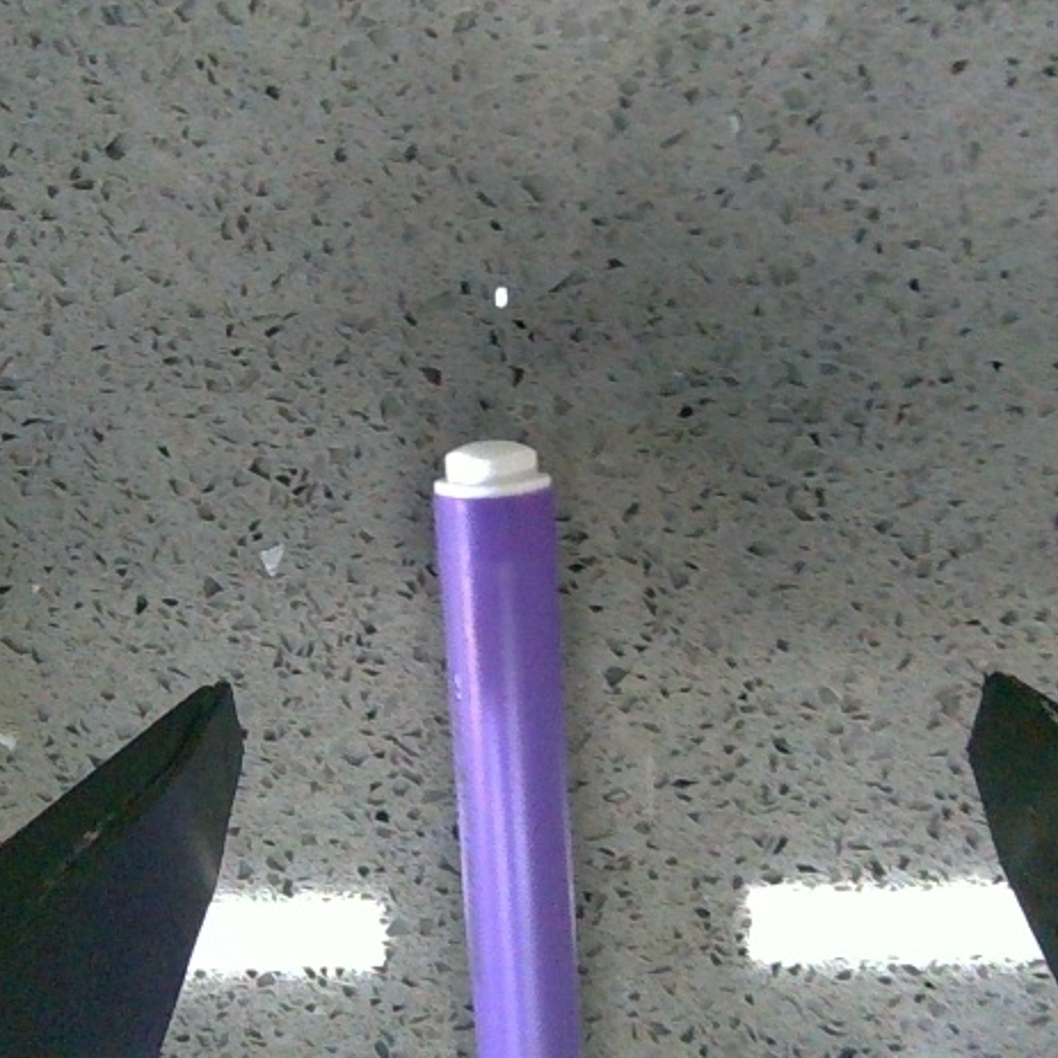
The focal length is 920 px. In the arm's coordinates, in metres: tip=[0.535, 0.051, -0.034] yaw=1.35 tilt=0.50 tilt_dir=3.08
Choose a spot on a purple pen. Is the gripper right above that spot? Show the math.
Purple pen: at (508, 741)
Where the gripper would land: (584, 665)
Error right in the image ~ -0.010 m
Error up in the image ~ -0.009 m
Image right, in the arm's axes = (cos(yaw), sin(yaw)) = (cos(1.35), sin(1.35)) = (0.219, 0.976)
Image up, in the arm's axes = (-sin(yaw), cos(yaw)) = (-0.976, 0.219)
Move = error right * image right + error up * image up = -0.010 * (0.219, 0.976) + (-0.009) * (-0.976, 0.219) = (0.007, -0.012) m
Target = tip + move = (0.535, 0.051) + (0.007, -0.012) = (0.542, 0.039) m
Distance to move = sqrt(0.007**2 + (-0.012)**2) = 0.014 m
Lined up (within 0.02 m)? 0.014 < 0.02, so yes
